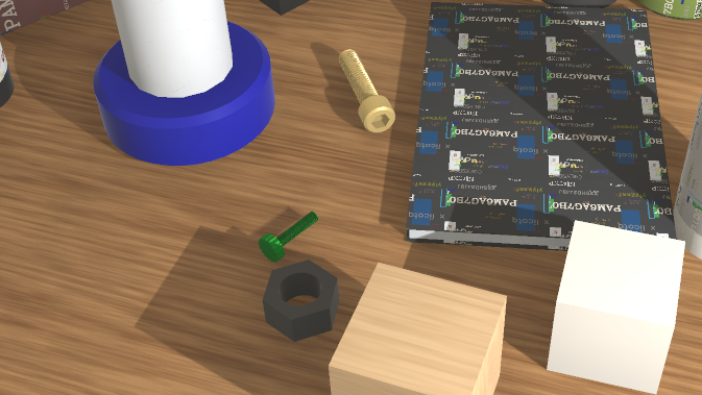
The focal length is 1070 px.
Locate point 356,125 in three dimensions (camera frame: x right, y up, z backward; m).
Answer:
(0.003, 0.041, -0.609)

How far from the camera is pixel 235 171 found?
587mm

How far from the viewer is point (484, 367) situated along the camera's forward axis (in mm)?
430

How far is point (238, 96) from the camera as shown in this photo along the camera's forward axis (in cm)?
57.7

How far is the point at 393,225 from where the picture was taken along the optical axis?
0.55 m

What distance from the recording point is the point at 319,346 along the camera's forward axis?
502mm

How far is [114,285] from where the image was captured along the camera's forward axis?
0.53m

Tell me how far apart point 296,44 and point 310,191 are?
13.0cm

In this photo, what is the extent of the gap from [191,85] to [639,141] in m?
0.24

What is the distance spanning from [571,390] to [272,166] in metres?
0.21

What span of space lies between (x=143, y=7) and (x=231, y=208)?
4.46 inches

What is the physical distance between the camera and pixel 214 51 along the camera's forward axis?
1.873ft

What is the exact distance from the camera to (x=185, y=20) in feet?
1.79

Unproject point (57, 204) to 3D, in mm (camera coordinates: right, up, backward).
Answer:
(-157, -4, -575)
